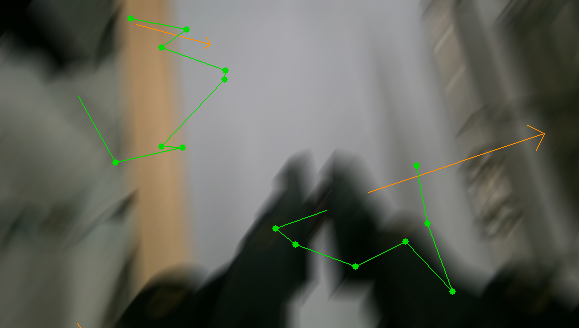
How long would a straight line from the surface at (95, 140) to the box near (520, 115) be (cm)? 30 centimeters
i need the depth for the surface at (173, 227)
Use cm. 19 centimeters
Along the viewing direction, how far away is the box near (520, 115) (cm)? 19 centimeters
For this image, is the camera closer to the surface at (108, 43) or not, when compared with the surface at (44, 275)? no
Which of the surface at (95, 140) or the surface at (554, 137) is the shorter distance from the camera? the surface at (554, 137)
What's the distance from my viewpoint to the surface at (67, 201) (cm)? 21 centimeters
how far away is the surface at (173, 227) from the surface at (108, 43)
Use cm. 97 centimeters
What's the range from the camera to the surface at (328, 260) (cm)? 17 centimeters
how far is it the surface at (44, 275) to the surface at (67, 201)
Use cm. 5 centimeters
